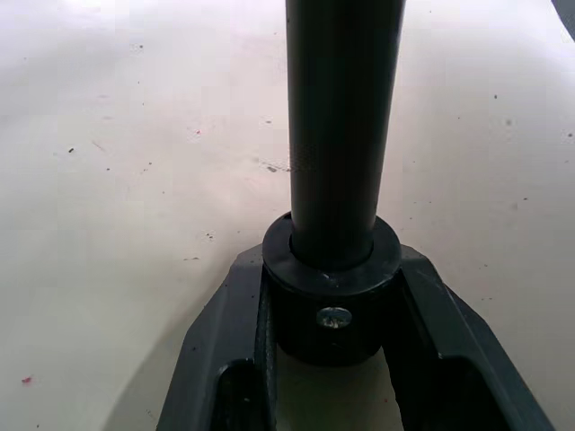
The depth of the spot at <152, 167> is 14.2 cm.
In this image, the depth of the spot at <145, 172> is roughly 14.0 cm.
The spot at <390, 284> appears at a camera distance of 6.8 cm.
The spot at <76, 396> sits 8.4 cm from the camera.
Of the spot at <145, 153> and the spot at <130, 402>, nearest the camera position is the spot at <130, 402>.
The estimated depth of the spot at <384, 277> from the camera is 6.7 cm.
